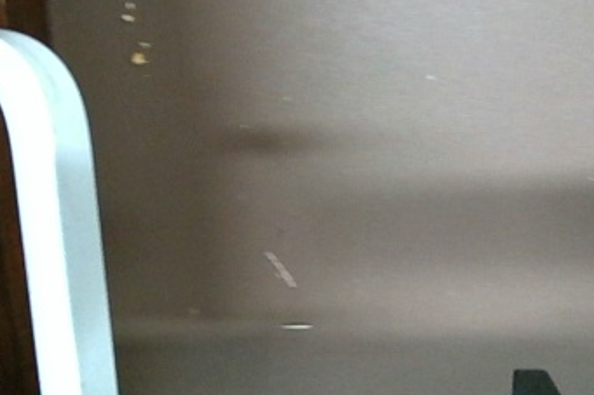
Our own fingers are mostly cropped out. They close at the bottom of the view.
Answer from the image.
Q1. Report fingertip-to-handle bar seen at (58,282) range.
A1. 3.0 inches

